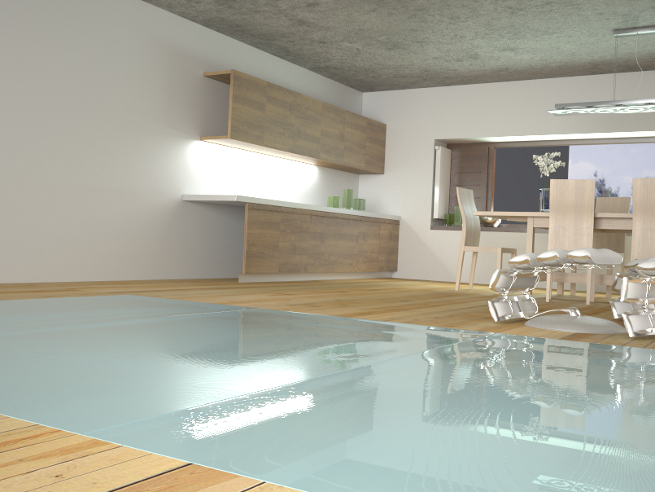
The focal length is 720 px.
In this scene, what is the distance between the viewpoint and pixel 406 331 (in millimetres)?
3394

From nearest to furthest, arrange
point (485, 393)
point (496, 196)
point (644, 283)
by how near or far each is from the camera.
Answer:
point (485, 393) → point (644, 283) → point (496, 196)

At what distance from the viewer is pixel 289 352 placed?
8.50 ft

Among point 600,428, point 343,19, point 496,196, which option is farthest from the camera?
point 496,196

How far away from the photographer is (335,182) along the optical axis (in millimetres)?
9167

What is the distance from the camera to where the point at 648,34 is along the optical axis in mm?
6467

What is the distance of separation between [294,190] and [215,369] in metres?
6.32

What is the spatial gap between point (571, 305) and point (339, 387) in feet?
13.3

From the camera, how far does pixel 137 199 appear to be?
21.1 feet

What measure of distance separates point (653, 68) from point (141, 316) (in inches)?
252

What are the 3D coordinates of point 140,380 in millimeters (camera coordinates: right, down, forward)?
(-504, 363, 1977)

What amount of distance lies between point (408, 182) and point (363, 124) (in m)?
0.97

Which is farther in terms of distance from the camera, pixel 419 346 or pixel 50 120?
pixel 50 120

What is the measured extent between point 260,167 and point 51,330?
5.10 m

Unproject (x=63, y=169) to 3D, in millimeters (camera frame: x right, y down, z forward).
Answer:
(-2078, -600, 5776)

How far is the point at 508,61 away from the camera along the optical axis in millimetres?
7668

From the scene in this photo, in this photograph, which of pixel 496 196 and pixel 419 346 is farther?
pixel 496 196

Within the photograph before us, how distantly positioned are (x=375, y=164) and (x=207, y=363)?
7164 mm

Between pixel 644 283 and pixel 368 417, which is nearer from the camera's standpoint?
pixel 368 417

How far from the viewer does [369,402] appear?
5.92 ft

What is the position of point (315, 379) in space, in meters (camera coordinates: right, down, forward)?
(-0.03, 0.38, 2.10)

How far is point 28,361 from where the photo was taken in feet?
7.25

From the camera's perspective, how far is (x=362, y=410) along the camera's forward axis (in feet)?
5.65
